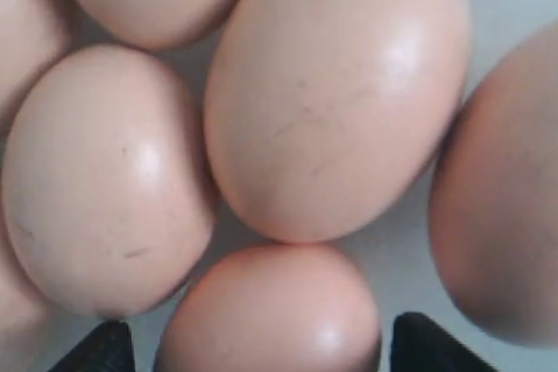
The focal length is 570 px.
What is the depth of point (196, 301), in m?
0.108
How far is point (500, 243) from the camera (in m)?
0.091
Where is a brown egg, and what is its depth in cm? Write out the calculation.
Pixel: (269, 351)
Edges: (155, 369), (376, 369)
Size in pixels = 376 - 155 = 221 px
Physical size: about 4.2 cm
Depth = focal length * physical size / size in pixels = 570 * 4.2 / 221 = 10.8 cm
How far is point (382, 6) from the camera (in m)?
0.084
